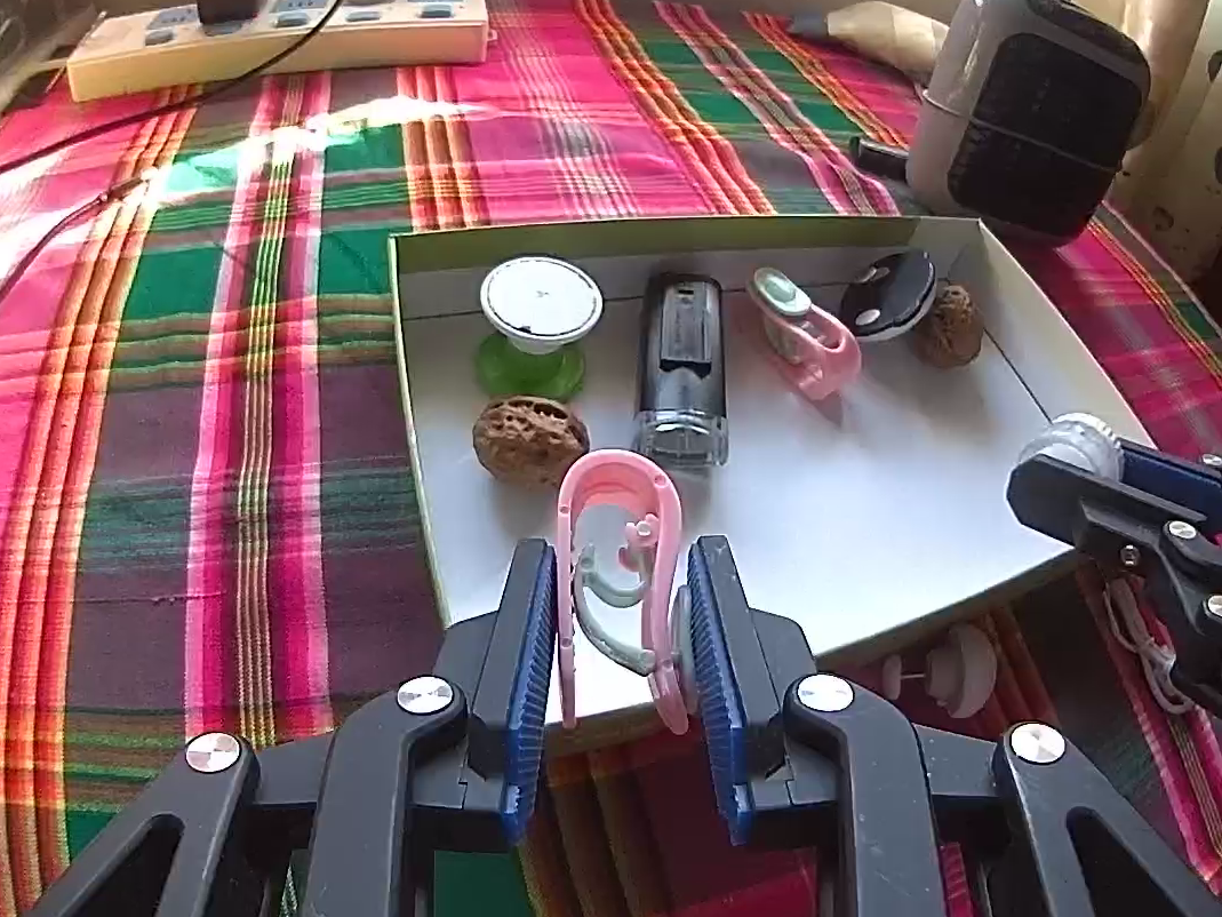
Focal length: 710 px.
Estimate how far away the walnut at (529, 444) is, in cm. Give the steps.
True size ≈ 2.4 cm
Edge pixels: (521, 486), (539, 396)
Size in the image = √((539 − 521)² + (486 − 396)²) = 92 px
Depth = focal length × true size / size in the image = 710 × 2.4 / 92 = 18.5 cm
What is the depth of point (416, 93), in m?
0.331
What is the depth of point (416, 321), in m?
0.225
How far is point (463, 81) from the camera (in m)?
0.344
